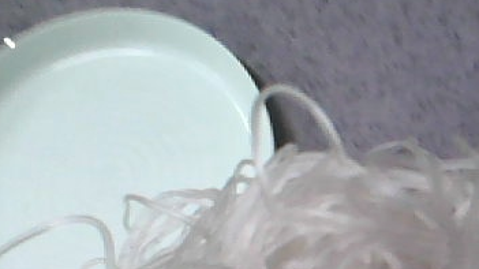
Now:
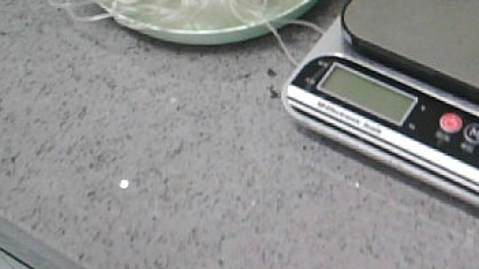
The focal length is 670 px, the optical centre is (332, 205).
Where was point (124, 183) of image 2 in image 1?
out of view
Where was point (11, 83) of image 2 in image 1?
out of view
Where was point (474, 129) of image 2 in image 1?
out of view
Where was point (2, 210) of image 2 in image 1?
out of view
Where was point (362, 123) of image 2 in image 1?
out of view
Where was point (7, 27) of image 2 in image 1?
out of view
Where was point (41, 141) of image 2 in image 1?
out of view
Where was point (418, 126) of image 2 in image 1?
out of view
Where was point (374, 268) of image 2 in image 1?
out of view
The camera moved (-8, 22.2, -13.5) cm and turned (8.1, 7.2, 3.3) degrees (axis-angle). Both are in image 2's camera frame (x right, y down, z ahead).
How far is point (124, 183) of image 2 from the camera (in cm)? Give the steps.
Match in image 1: out of view, so can't triangulate
Estimated depth: about 37.6 cm
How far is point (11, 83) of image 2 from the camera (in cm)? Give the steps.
Match in image 1: out of view, so can't triangulate
Estimated depth: about 41.3 cm
